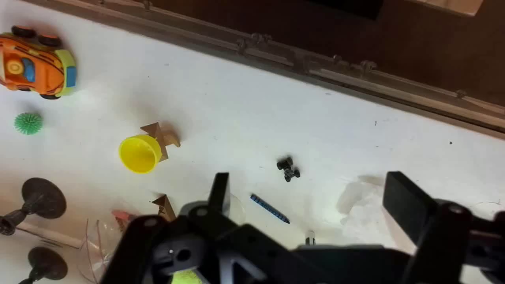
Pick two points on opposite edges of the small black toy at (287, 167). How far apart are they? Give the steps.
Physical size ≈ 3.5 cm
Edge pixels: (282, 158), (293, 177)
Size in pixels = √((293 - 282)² + (177 - 158)²) = 22 px
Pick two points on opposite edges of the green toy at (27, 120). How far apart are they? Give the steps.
Physical size ≈ 4.0 cm
Edge pixels: (27, 112), (29, 135)
Size in pixels = √((29 - 27)² + (135 - 112)²) = 23 px
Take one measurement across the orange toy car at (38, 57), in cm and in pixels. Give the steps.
Physical size ≈ 9.1 cm
Edge pixels: (38, 33), (38, 93)
Size in pixels = 93 - 33 = 60 px
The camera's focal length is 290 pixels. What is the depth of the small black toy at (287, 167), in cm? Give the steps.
Depth = focal length · physical size / size in pixels = 290 · 3.5 / 22 = 46.1 cm
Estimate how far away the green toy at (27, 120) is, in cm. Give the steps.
Depth = focal length · physical size / size in pixels = 290 · 4.0 / 23 = 50.4 cm
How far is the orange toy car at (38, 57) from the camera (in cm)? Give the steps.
Depth = focal length · physical size / size in pixels = 290 · 9.1 / 60 = 44.0 cm
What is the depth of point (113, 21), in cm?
44.9
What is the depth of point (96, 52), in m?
0.456
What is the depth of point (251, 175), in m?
0.497
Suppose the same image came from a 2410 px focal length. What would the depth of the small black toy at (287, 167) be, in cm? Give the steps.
Depth = focal length · physical size / size in pixels = 2410 · 3.5 / 22 = 383.4 cm
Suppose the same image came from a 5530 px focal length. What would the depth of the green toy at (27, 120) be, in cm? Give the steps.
Depth = focal length · physical size / size in pixels = 5530 · 4.0 / 23 = 961.7 cm
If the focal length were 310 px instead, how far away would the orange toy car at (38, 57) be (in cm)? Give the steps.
Depth = focal length · physical size / size in pixels = 310 · 9.1 / 60 = 47.0 cm
